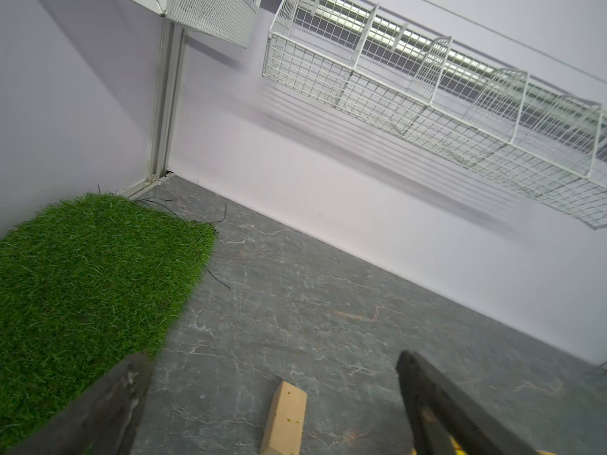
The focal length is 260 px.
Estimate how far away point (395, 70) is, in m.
0.464
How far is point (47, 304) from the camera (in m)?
0.256
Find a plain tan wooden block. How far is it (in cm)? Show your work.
Location: (284, 425)
Opposite edges: (268, 417), (303, 424)
Size in the image = sqrt((303 - 268)^2 + (424 - 417)^2) = 36 px
Actual size ≈ 3.4 cm
Distance from the camera = focal length * actual size / size in the image = 260 * 3.4 / 36 = 24.6 cm
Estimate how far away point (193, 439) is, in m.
0.236
